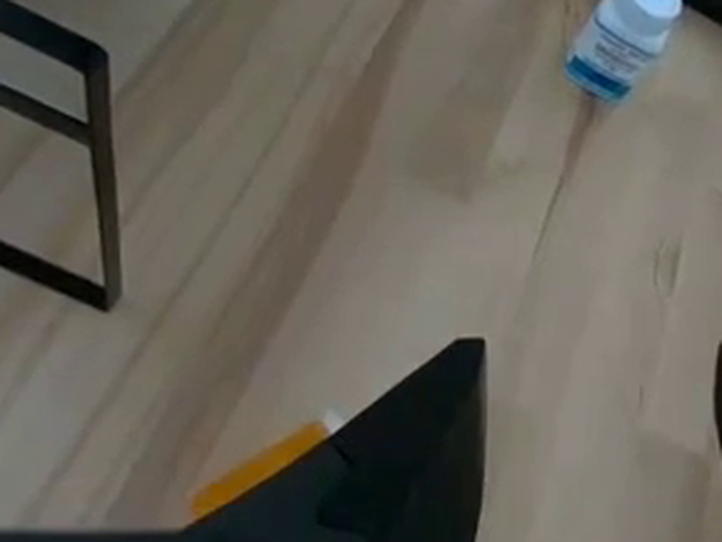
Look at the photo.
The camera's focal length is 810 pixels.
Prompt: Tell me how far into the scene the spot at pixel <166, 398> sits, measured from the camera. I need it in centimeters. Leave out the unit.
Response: 39.9

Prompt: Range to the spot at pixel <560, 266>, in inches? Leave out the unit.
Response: 18.6

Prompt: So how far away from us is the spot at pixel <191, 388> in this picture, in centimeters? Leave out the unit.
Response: 40.3

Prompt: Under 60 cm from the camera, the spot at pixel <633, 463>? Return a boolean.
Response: True

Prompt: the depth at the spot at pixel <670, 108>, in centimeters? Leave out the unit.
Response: 55.1

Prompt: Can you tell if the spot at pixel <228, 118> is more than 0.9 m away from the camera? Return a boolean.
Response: False

